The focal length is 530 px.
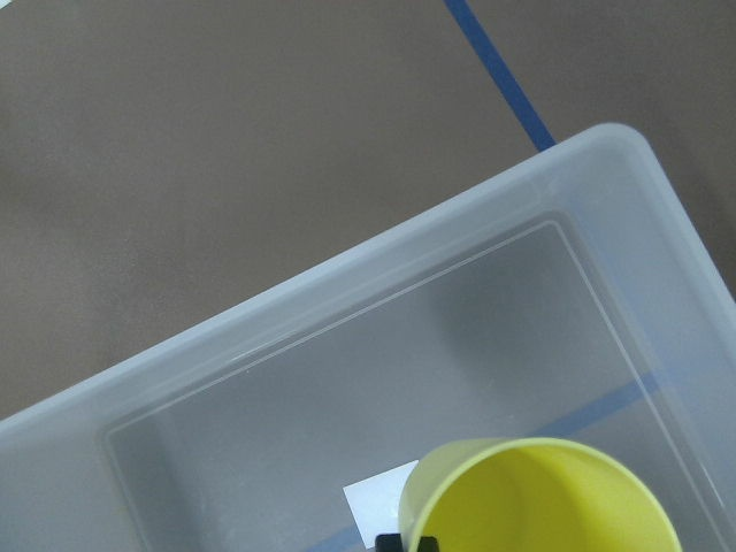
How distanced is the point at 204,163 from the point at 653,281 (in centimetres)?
25.3

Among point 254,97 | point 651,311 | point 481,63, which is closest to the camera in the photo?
point 651,311

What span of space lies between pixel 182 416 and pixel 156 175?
0.480 ft

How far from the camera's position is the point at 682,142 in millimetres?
281

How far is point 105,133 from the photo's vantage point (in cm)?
33.5

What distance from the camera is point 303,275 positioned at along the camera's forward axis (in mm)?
212

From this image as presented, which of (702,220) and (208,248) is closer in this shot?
(702,220)

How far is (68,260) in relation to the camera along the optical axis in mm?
333

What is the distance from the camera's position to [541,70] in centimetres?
29.5

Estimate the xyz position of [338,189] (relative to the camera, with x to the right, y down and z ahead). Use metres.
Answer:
(-0.017, -0.052, 0.308)

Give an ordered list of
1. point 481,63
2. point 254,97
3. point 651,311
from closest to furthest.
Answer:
point 651,311 < point 481,63 < point 254,97

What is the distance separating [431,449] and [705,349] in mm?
140

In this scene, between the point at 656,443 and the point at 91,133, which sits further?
the point at 91,133

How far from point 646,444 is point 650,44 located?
0.212 metres

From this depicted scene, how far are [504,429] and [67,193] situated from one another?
299 millimetres

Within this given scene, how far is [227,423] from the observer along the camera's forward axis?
1.014 ft

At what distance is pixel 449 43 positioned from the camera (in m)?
0.304

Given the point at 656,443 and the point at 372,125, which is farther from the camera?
the point at 372,125

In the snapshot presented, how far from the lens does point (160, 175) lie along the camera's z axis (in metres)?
0.327

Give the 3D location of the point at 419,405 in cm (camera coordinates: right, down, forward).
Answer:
(2.8, 6.9, 29.2)

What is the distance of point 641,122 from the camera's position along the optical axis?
0.933ft

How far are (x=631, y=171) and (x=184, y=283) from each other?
244mm

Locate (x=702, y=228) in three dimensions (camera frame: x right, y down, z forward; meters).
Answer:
(0.173, -0.026, 0.276)
